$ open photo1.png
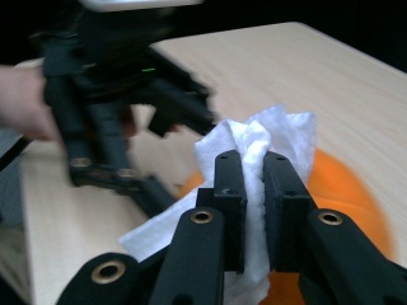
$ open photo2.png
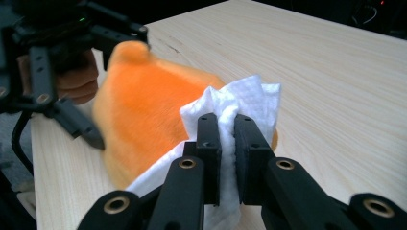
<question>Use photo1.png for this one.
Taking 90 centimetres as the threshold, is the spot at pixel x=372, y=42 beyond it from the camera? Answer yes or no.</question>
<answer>Yes.</answer>
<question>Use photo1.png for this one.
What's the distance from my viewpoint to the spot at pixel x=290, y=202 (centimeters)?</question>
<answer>The spot at pixel x=290, y=202 sits about 7.0 centimetres away.</answer>
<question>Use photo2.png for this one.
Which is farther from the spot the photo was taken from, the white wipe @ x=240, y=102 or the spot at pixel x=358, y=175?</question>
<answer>I'd go with the spot at pixel x=358, y=175.</answer>
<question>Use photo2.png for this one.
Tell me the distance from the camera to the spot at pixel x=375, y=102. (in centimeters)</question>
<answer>26.6 centimetres.</answer>
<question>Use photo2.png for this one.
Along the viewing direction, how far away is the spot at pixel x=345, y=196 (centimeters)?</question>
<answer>The spot at pixel x=345, y=196 sits about 18.3 centimetres away.</answer>
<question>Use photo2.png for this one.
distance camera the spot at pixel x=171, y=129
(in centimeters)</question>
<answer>Looks like 11.5 centimetres.</answer>
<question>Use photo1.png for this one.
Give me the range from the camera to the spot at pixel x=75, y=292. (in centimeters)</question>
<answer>Looks like 5.0 centimetres.</answer>
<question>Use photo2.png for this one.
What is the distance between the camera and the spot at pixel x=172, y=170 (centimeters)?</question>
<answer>Maybe 6.4 centimetres.</answer>
